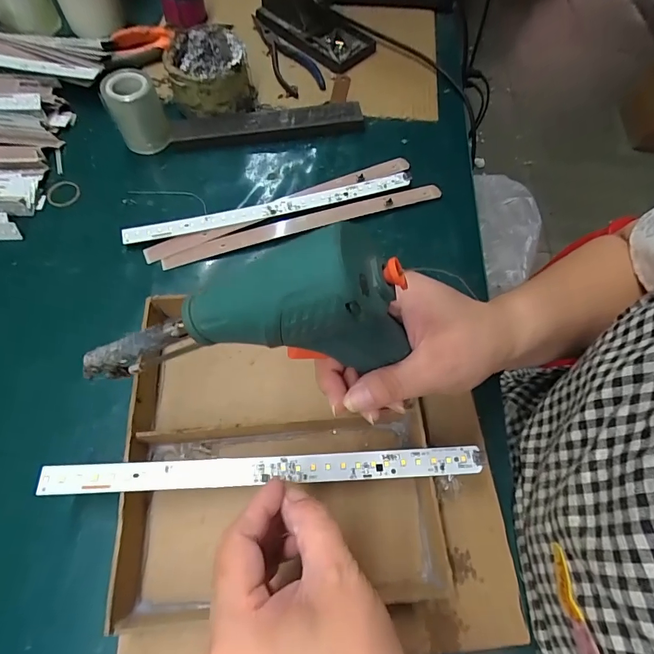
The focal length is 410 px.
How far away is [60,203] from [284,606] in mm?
430

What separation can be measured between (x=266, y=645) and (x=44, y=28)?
0.744 m

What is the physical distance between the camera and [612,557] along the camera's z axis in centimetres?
17.7

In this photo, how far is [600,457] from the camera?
0.200 m

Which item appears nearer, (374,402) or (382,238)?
(374,402)

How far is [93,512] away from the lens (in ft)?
0.967

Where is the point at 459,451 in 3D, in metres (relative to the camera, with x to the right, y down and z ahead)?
(0.089, 0.084, 0.277)

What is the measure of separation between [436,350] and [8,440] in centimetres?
32.3

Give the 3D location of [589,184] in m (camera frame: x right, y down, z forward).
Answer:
(0.942, -0.511, 1.478)

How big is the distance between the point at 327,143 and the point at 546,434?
0.364 meters

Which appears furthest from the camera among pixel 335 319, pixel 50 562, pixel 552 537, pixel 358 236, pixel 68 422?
pixel 358 236

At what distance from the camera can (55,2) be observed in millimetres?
520

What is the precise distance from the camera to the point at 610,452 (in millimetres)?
195

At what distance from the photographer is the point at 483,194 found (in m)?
0.781

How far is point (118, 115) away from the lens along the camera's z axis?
0.411 metres

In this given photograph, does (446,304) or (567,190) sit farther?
(567,190)

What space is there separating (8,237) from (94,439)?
0.730ft

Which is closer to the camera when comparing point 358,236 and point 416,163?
point 358,236

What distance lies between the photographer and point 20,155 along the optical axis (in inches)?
17.02

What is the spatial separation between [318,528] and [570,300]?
0.227m

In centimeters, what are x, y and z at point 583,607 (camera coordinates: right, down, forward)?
(12.2, 13.4, 19.7)

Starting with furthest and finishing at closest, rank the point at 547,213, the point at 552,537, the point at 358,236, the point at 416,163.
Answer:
1. the point at 547,213
2. the point at 416,163
3. the point at 358,236
4. the point at 552,537

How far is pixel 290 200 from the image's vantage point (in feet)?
1.356
